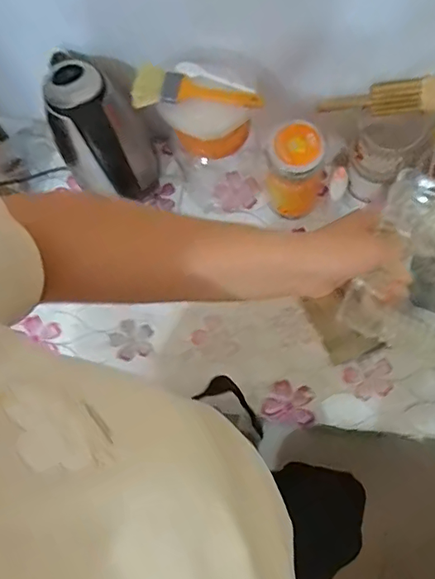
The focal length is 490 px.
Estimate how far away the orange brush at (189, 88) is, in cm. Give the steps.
Opposite edges: (131, 99), (261, 98)
Actual span across the line of sight: about 18.7 cm
Span in the image = sqrt((261 - 131)^2 + (99 - 98)^2) = 130 px
Distance = focal length * actual span / span in the image = 490 * 18.7 / 130 = 70.5 cm
